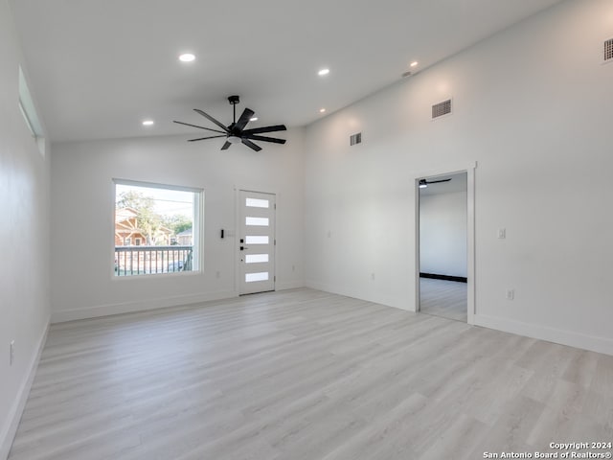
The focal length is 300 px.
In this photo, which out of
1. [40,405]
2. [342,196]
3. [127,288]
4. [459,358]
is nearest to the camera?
[40,405]

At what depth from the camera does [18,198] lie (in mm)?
2238

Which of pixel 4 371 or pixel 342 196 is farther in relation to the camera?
pixel 342 196

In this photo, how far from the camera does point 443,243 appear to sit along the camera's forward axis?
28.3 feet

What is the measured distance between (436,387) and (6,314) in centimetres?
309

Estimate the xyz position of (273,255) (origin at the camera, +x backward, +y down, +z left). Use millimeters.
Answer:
(-6863, 578, 752)

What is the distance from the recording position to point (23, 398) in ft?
7.25

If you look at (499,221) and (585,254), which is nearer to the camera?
(585,254)

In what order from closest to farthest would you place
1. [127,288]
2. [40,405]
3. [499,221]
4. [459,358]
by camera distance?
[40,405] < [459,358] < [499,221] < [127,288]

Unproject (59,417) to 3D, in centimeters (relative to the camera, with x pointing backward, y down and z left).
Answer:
(-210, 130, 172)

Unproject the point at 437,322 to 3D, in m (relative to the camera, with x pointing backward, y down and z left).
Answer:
(-4.35, 1.33, -1.89)

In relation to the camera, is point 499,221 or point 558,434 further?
point 499,221

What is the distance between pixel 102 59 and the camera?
254cm

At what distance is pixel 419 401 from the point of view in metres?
2.29

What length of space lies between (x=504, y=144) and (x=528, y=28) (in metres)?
1.43

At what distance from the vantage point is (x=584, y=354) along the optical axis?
3176 mm

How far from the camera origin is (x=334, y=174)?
657 cm

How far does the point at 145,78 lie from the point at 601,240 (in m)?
5.09

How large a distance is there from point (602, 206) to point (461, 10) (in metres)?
2.65

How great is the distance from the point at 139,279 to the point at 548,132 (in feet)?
20.6

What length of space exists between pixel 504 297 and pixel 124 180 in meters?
5.99

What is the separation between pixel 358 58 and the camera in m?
4.03

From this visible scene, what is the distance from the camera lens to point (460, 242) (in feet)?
27.1
